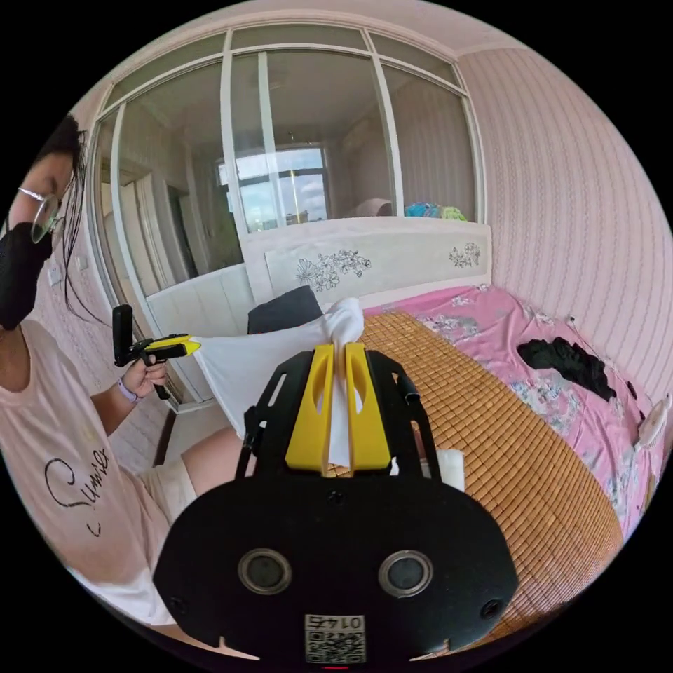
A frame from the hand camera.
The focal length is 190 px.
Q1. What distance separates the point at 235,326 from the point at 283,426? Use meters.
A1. 1.29 meters

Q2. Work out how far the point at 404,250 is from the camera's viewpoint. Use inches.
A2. 45 inches

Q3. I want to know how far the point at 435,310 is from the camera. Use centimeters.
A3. 117 centimeters

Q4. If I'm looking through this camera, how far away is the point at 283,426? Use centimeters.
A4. 7 centimeters

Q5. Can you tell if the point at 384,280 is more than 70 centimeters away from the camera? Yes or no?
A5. yes

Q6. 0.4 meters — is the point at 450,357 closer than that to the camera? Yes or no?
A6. no

